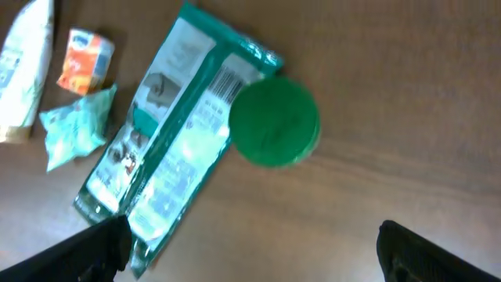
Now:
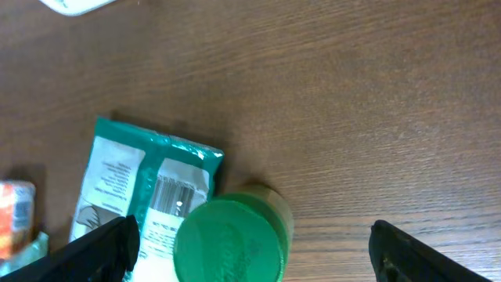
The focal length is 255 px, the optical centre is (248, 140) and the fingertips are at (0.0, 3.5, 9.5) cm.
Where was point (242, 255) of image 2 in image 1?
[284, 122]
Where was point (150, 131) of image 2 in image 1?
[226, 27]
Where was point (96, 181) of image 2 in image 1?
[169, 55]
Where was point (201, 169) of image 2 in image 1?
[259, 71]
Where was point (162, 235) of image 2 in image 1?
[210, 113]
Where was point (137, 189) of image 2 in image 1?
[201, 71]
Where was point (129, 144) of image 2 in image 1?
[205, 32]
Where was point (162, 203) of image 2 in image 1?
[217, 88]
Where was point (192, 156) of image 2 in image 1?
[255, 58]
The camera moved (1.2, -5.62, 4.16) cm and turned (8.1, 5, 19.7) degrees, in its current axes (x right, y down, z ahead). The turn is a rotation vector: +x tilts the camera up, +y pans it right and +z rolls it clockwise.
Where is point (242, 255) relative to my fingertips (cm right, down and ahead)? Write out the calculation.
Same point in image 1: (284, 122)
Lens distortion: small
Corrected for the turn = (284, 122) rotated by (-8.1, -5, -19.7) degrees = (260, 150)
Shift in y = 150 - 255 = -105 px
Pixels from centre = 150 - 140 = 10 px
Depth = (focal length * move down - pixels from centre * move ahead) / shift = (255 * (-5.62) - 10 * 4.16) / (-105) = (-1433.1 - 41.6) / (-105) = -1474.7 / (-105) = 14.0 cm
Right of the camera = (x - centre x) * depth / focal length = (242 - 248) * 14.0 / 255 = -0.3 cm
Down from the camera = (y - centre y) * depth / focal length = (255 - 140) * 14.0 / 255 = 6.3 cm
From the fingertips = (right, down, depth) - fingertips = (-0.3, 6.3, 14.0) - (0.0, 3.5, 9.5) = (-0.3, 2.8, 4.5) cm
Would the fingertips close on that exact spot? no
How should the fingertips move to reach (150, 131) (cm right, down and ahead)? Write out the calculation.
Same point in image 1: (226, 27)
Lens distortion: small
Corrected for the turn = (226, 27) rotated by (-8.1, -5, -19.7) degrees = (175, 83)
Shift in y = 83 - 131 = -48 px
Pixels from centre = 83 - 140 = -57 px
Depth = (focal length * move down - pixels from centre * move ahead) / shift = (255 * (-5.62) - (-57) * 4.16) / (-48) = (-1433.1 - (-237.12)) / (-48) = -1195.98 / (-48) = 24.9 cm
Right of the camera = (x - centre x) * depth / focal length = (150 - 248) * 24.9 / 255 = -9.6 cm
Down from the camera = (y - centre y) * depth / focal length = (131 - 140) * 24.9 / 255 = -0.9 cm
From the fingertips = (right, down, depth) - fingertips = (-9.6, -0.9, 24.9) - (0.0, 3.5, 9.5) = (-9.6, -4.4, 15.4) cm
Would the fingertips close on that exact spot? no
